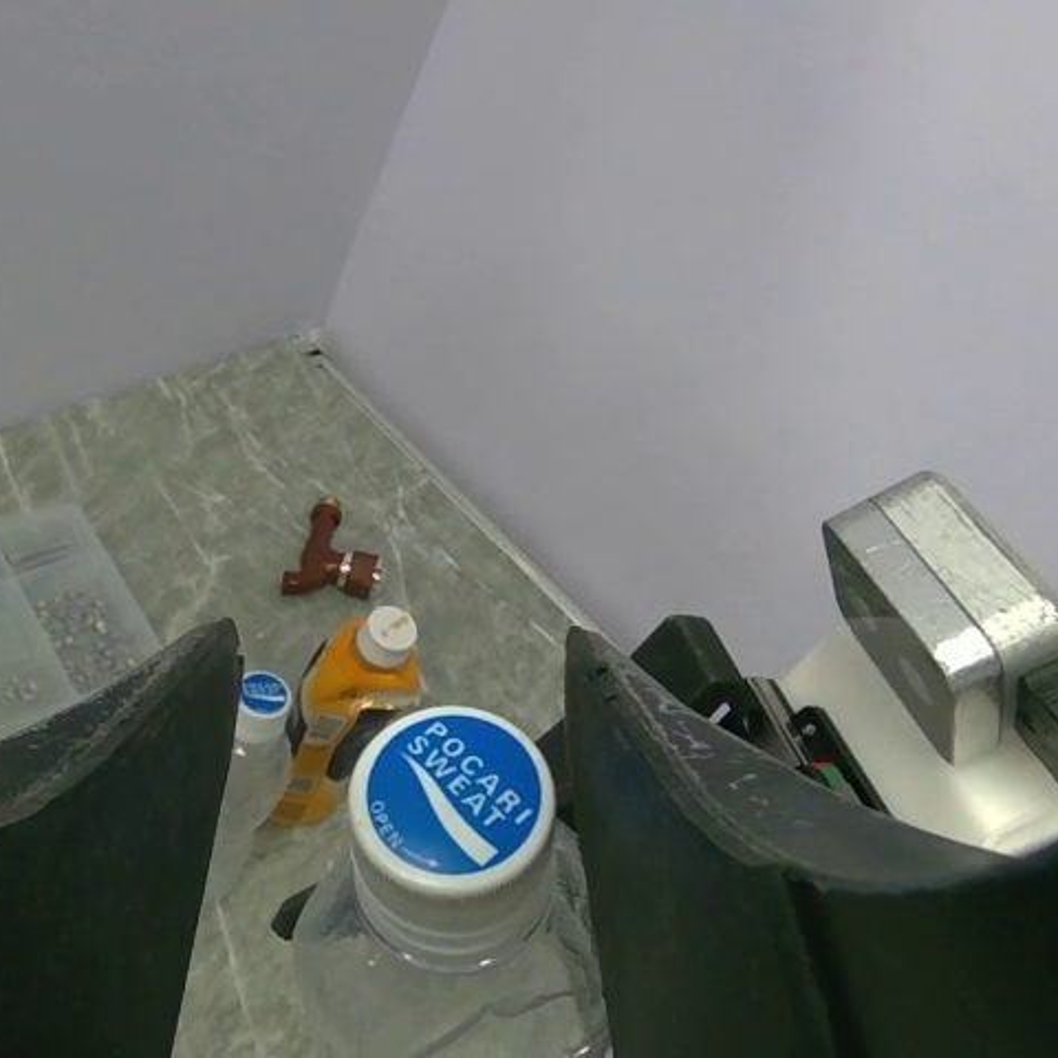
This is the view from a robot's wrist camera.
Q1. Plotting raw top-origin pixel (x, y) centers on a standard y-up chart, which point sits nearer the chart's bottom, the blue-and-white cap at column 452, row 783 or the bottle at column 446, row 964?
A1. The blue-and-white cap.

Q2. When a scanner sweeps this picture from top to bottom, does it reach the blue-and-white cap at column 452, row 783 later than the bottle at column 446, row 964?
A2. No.

